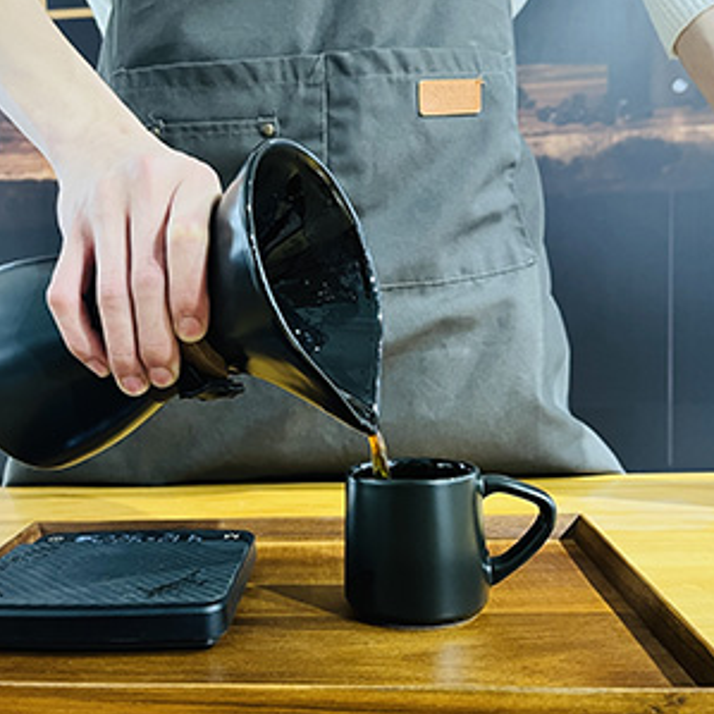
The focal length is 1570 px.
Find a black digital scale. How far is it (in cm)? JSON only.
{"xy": [108, 591], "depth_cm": 79.3}
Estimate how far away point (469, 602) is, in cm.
79.6
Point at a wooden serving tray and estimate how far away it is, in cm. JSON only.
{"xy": [330, 667], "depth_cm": 74.2}
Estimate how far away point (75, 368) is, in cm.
86.5
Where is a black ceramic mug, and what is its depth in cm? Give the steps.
Location: (428, 540)
Opposite edges: (345, 567), (552, 502)
Span in the image = sqrt((552 - 345)**2 + (567 - 502)**2) = 217 px
Actual span ~ 11.0 cm
Distance from the camera = focal length * actual span / span in the image = 1570 * 11.0 / 217 = 79.6 cm
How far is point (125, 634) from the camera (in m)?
0.764
